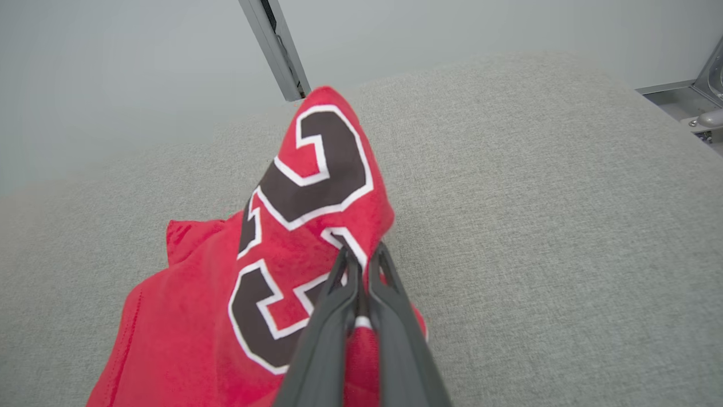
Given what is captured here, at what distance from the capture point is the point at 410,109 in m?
0.303

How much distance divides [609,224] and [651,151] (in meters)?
0.088

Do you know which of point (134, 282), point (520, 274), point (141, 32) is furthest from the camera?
point (141, 32)

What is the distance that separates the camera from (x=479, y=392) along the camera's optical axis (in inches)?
5.37

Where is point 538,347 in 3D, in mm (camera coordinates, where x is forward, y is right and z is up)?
(141, 89, -72)

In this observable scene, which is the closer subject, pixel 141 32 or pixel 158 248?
pixel 158 248

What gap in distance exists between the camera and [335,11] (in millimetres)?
549

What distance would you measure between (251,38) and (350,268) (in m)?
0.636

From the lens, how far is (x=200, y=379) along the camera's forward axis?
0.446 feet

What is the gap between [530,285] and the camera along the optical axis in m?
0.161

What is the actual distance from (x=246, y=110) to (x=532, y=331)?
2.313 ft

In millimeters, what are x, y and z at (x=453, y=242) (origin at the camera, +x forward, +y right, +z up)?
(189, 60, -26)

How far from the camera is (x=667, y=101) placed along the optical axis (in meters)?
0.750

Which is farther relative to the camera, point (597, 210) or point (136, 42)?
point (136, 42)

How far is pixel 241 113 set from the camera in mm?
679

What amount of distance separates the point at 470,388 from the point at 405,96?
287 mm

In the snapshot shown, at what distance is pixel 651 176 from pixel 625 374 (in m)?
0.141

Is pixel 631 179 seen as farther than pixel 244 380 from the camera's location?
Yes

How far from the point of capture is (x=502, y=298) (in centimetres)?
16.0

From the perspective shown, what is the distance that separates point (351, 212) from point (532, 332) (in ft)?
0.411

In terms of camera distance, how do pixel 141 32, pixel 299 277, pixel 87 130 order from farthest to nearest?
pixel 87 130 > pixel 141 32 > pixel 299 277

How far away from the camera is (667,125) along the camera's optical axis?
224 mm

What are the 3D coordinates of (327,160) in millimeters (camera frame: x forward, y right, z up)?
(90, -11, 13)
